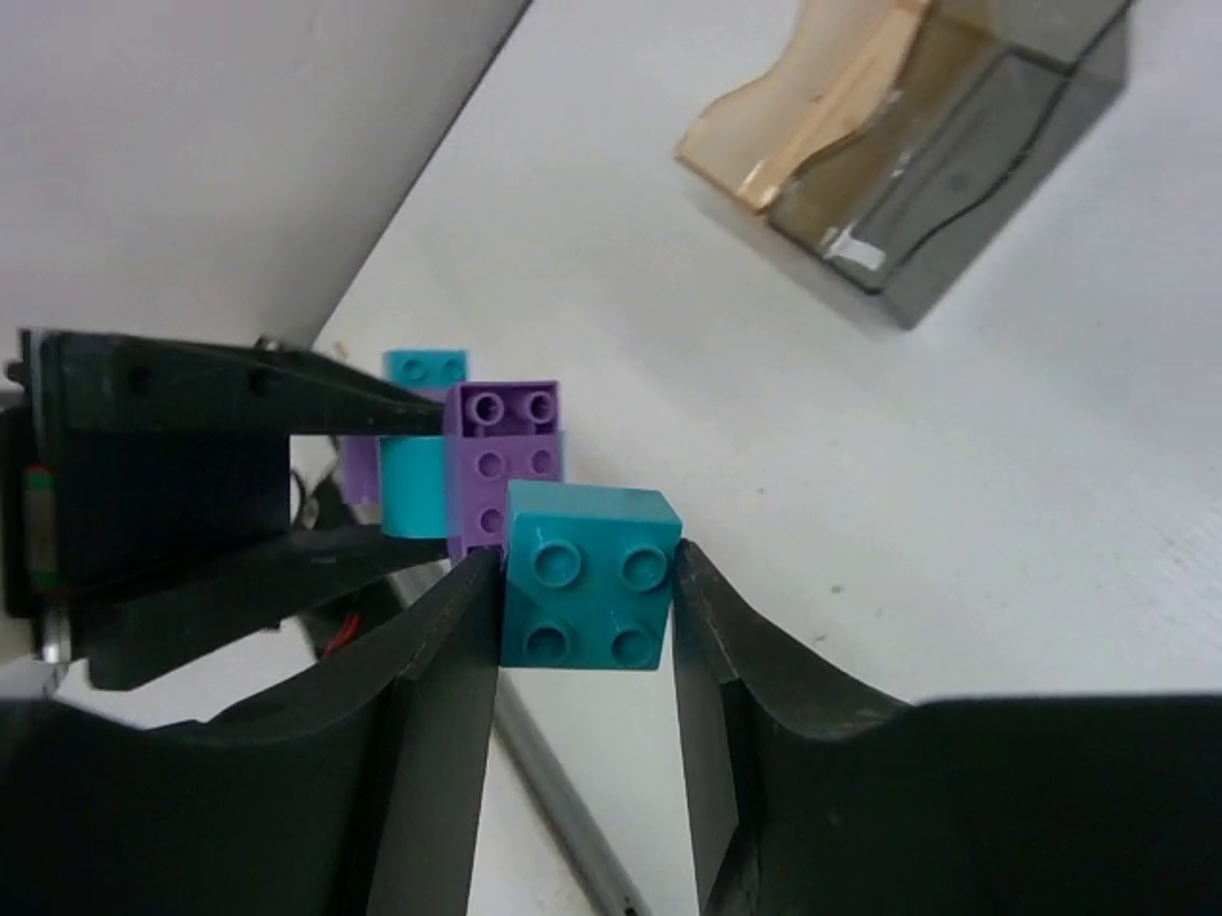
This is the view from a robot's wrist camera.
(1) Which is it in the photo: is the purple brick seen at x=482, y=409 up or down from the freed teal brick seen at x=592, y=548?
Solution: up
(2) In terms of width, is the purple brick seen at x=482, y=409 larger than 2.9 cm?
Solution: no
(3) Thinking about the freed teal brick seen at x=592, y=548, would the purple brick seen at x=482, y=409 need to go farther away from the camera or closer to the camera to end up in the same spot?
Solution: closer
